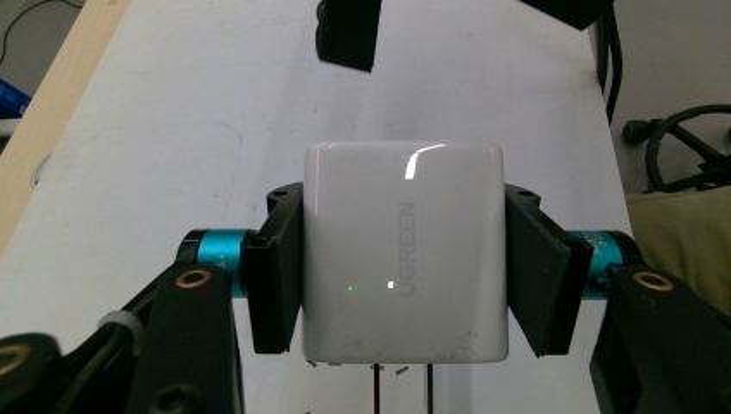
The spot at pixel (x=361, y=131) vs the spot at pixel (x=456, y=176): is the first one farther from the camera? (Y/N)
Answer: Y
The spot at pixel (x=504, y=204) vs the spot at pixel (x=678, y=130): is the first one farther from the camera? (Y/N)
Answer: N
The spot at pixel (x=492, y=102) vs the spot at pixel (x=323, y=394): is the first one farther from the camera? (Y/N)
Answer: Y
